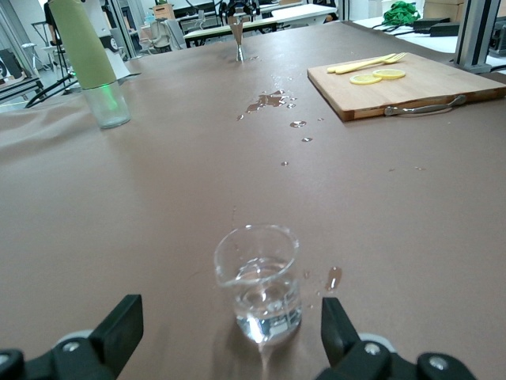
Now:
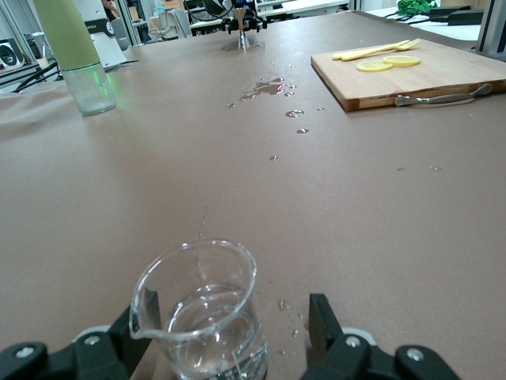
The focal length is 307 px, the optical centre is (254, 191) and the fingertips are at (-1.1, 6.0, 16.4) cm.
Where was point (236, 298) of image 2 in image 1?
[279, 266]
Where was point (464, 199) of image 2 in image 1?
[443, 193]
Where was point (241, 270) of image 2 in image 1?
[285, 245]
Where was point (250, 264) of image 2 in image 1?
[293, 240]
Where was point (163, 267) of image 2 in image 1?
[230, 243]
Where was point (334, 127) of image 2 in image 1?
[334, 136]
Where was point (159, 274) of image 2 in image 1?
[227, 248]
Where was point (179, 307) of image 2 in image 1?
[241, 271]
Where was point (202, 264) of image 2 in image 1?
[256, 242]
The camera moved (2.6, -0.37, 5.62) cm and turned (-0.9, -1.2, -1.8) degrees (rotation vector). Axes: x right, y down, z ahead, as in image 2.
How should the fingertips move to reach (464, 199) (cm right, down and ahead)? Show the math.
Match in image 1: (443, 193)
Lens distortion: small, but there's too little parallax to triangulate reliably
Estimated depth ≈ 22.2 cm
Right of the camera = (x - centre x) · depth / focal length = (464 - 254) · 22.2 / 307 = 15.2 cm
Down from the camera = (y - centre y) · depth / focal length = (199 - 191) · 22.2 / 307 = 0.6 cm
From the fingertips = (right, down, depth) - fingertips = (15.2, 0.6, 22.2) - (-1.1, 6.0, 16.4) = (16.3, -5.4, 5.8) cm
Between the fingers? no
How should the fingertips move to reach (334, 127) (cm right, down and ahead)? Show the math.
Match in image 1: (334, 136)
Lens distortion: small
With the camera's turn undone = (334, 136) rotated by (0.9, 1.2, 1.8) degrees = (343, 133)
Shift in x = 343 - 334 = 9 px, too small to triangulate
Estimated depth ≈ 36.4 cm
Right of the camera = (x - centre x) · depth / focal length = (334 - 254) · 36.4 / 307 = 9.5 cm
Down from the camera = (y - centre y) · depth / focal length = (127 - 191) · 36.4 / 307 = -7.6 cm
From the fingertips = (right, down, depth) - fingertips = (9.5, -7.6, 36.4) - (-1.1, 6.0, 16.4) = (10.6, -13.6, 20.0) cm
Between the fingers? no
